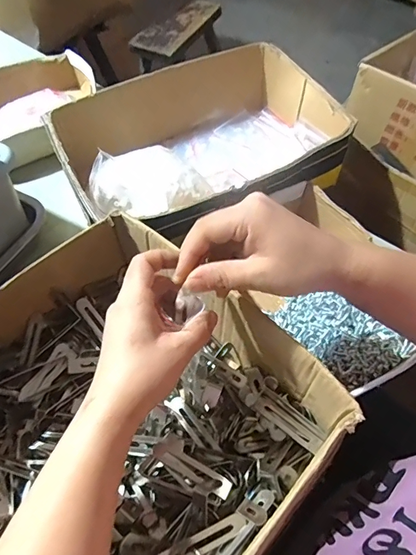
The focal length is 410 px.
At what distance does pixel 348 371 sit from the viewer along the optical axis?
0.437 metres

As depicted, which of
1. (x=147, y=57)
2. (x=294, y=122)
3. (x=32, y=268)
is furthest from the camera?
(x=147, y=57)

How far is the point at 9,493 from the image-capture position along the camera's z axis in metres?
0.335

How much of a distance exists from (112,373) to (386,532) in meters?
0.224

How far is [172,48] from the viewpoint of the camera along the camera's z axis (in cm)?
132.7

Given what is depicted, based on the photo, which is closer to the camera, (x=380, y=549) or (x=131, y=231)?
(x=380, y=549)

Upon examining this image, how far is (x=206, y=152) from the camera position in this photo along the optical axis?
61.8cm

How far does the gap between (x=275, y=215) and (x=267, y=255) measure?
28 millimetres

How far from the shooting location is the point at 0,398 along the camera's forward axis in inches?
15.90

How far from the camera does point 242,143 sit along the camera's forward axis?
621 millimetres

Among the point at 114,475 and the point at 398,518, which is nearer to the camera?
the point at 114,475

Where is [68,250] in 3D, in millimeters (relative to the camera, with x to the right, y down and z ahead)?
(-140, -27, 412)

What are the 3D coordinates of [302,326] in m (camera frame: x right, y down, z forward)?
(0.107, 0.055, 0.464)

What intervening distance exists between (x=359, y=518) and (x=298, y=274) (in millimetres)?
197

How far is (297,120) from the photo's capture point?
1.936 ft

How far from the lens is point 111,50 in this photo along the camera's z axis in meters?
1.845

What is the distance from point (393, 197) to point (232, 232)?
399mm

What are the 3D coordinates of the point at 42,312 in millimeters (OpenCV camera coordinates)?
(-177, 37, 441)

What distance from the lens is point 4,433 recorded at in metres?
0.370

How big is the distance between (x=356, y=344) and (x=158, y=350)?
0.861 feet

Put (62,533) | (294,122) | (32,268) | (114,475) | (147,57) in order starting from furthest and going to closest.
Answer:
(147,57)
(294,122)
(32,268)
(114,475)
(62,533)

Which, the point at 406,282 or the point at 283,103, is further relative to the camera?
the point at 283,103

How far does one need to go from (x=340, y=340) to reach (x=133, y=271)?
10.18 inches
